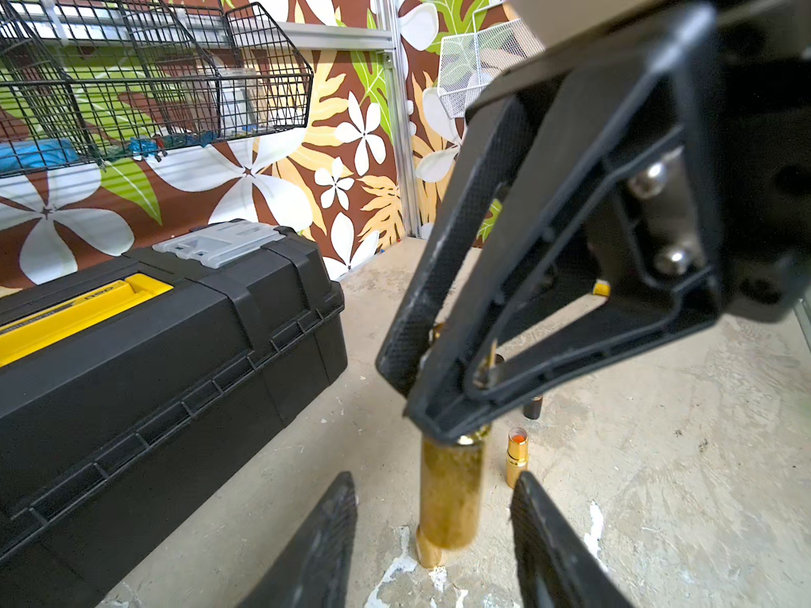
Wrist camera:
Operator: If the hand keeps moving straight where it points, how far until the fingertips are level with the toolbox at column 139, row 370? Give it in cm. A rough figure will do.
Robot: 14 centimeters
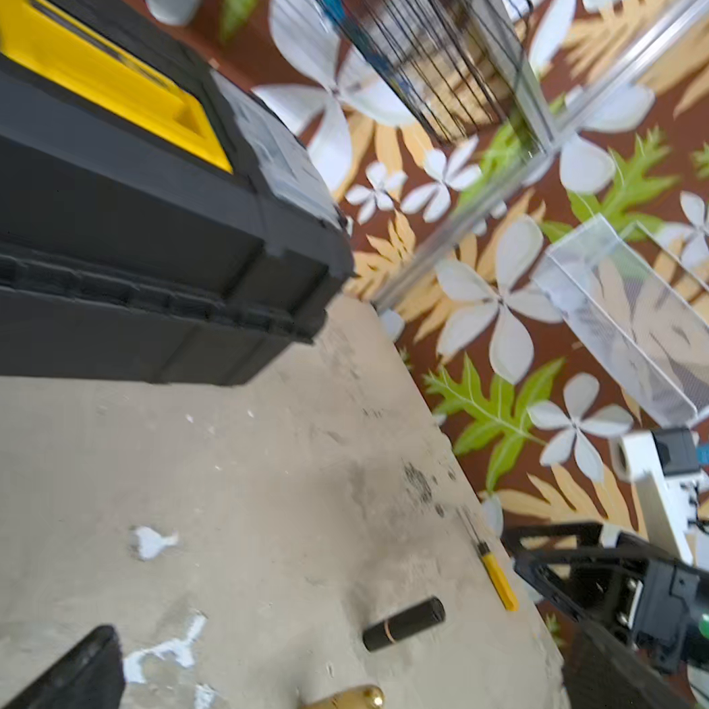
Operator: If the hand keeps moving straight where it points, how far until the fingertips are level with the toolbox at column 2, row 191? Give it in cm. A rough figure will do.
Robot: 15 centimeters
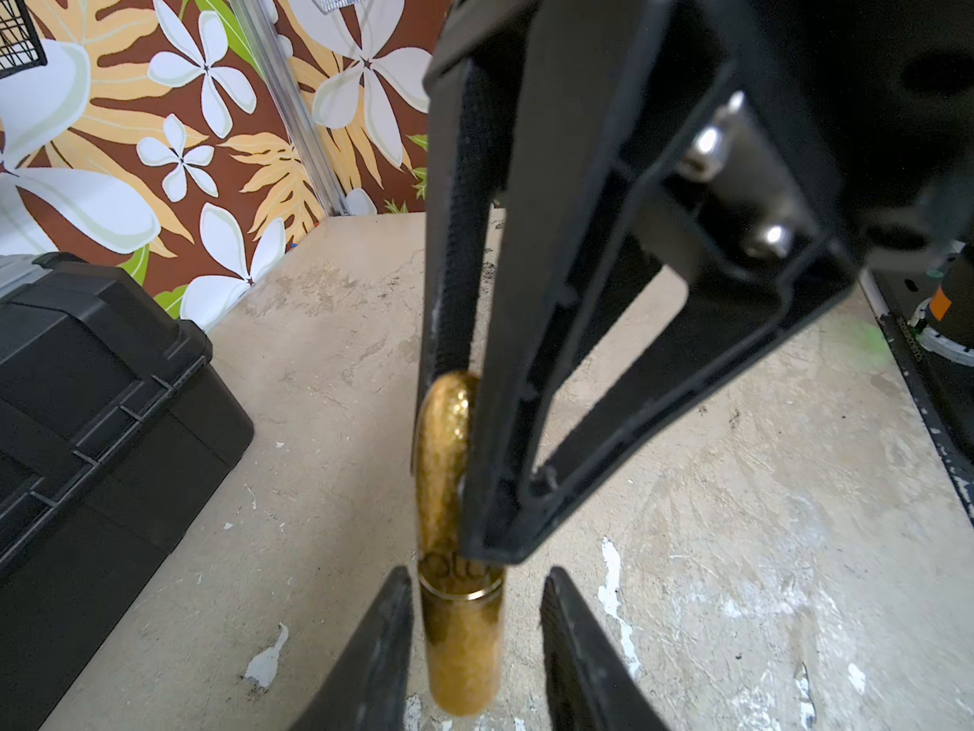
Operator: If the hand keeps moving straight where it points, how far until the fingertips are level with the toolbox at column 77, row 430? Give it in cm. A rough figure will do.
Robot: 14 centimeters
